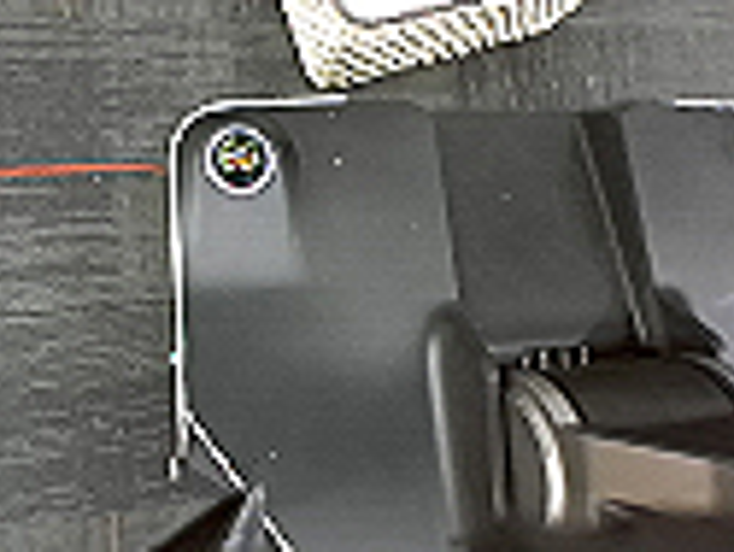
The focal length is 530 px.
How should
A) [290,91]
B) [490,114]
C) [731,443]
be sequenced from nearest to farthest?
[731,443], [490,114], [290,91]

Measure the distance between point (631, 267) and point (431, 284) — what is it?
209 millimetres

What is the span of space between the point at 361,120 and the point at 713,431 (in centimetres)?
33.5

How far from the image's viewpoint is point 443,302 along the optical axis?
1.439 feet

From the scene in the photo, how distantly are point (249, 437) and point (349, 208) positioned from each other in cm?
19.6

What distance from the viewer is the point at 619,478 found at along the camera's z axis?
31.4cm

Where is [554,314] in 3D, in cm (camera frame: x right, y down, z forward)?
(17.1, 3.5, 49.5)

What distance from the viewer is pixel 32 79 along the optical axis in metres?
0.613

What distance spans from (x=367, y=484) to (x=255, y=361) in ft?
0.408

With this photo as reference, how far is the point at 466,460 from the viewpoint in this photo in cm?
39.9

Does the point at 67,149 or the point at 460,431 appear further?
the point at 67,149

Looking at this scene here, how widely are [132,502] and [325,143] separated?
486mm

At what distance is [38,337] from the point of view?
23.34 inches

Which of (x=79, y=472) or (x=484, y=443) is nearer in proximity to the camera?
(x=484, y=443)

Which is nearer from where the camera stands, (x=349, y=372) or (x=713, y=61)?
(x=349, y=372)

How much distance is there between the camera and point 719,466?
271mm

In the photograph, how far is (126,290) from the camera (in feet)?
2.055

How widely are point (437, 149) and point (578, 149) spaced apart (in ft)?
0.591

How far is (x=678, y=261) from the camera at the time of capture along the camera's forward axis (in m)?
0.507

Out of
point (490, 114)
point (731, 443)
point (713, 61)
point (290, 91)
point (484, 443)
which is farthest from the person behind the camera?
point (713, 61)

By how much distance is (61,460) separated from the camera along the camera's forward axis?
58.9cm

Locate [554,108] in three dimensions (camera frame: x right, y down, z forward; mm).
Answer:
(282, -252, 823)

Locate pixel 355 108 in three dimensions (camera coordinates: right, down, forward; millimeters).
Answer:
(-11, -143, 455)
